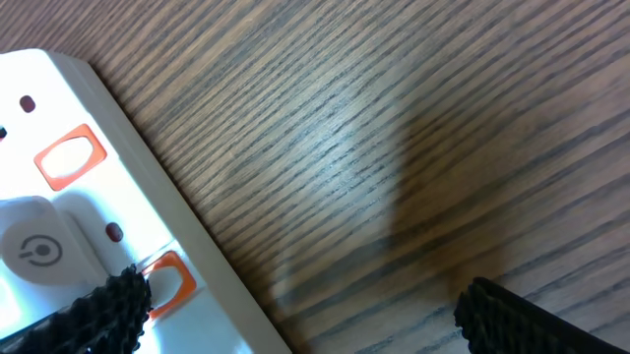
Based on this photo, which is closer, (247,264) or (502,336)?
(502,336)

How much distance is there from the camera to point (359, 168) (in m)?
0.112

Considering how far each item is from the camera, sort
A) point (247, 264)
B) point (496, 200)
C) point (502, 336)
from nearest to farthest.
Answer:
point (502, 336)
point (496, 200)
point (247, 264)

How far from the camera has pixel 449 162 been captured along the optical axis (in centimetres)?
10.5

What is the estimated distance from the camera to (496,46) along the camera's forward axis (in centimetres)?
9.9

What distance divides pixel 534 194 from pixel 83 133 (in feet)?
0.498

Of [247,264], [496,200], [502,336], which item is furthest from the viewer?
[247,264]

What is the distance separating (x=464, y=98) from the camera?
102 millimetres

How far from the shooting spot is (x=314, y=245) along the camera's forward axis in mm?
118

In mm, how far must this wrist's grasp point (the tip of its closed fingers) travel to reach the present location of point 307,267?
24

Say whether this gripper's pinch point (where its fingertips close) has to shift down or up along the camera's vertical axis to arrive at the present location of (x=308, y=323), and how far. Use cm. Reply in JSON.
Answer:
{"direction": "down", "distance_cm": 2.1}

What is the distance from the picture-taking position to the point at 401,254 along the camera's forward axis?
0.363 feet

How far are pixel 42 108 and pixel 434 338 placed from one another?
159mm

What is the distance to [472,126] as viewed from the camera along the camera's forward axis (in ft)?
0.335

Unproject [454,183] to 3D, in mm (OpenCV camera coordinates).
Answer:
(47, 3, 105)

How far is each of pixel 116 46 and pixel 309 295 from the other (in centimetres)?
12.7

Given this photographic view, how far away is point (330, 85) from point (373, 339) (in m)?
0.093

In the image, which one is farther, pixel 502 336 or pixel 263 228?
pixel 263 228

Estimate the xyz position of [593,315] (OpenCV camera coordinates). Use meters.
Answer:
(0.087, 0.043, 0.099)

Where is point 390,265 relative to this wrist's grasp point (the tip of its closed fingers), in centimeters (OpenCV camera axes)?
(2.8, -0.3, 1.7)

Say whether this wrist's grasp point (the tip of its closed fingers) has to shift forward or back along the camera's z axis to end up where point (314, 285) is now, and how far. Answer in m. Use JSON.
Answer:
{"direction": "forward", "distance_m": 0.024}

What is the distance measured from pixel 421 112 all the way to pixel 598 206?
59 mm

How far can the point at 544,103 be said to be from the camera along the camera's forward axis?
0.097 m

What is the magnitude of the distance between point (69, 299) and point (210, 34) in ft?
0.319

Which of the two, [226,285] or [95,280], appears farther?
[226,285]

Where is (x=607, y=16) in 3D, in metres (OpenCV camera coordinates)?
(0.085, -0.046, 0.091)

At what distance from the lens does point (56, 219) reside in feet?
0.311
